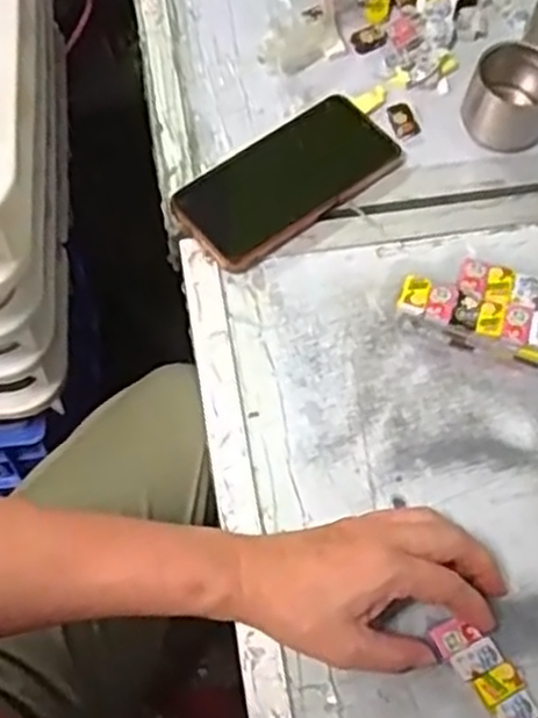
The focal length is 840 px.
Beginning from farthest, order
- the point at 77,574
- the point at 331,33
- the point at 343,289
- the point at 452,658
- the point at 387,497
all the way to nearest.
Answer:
the point at 331,33, the point at 343,289, the point at 387,497, the point at 452,658, the point at 77,574

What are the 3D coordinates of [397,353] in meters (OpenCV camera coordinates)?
(0.088, -0.003, 0.583)

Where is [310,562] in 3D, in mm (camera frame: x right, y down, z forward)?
(23, 112, 458)

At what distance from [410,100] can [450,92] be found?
0.102ft

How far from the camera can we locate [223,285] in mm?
604

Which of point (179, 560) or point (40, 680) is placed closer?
point (179, 560)

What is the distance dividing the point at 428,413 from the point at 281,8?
33.7 centimetres

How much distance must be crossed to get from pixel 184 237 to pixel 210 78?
15.4 cm

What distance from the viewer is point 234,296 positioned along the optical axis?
0.600 meters

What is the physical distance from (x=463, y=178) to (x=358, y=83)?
0.115 m

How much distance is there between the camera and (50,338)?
69.4 cm

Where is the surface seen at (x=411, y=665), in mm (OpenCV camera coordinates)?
(82, 175, 475)

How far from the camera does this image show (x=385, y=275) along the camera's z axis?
0.613 m

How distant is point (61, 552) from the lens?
418mm

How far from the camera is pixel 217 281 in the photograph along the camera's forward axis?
60.6cm

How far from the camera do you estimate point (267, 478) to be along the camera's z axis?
541 mm

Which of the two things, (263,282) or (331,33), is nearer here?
(263,282)

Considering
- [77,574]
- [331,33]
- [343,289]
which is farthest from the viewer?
[331,33]

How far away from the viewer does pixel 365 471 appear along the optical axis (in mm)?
545

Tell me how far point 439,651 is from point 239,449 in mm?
174

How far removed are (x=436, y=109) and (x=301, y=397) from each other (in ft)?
0.861

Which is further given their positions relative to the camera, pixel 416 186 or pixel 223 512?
pixel 416 186

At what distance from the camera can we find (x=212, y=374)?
566mm
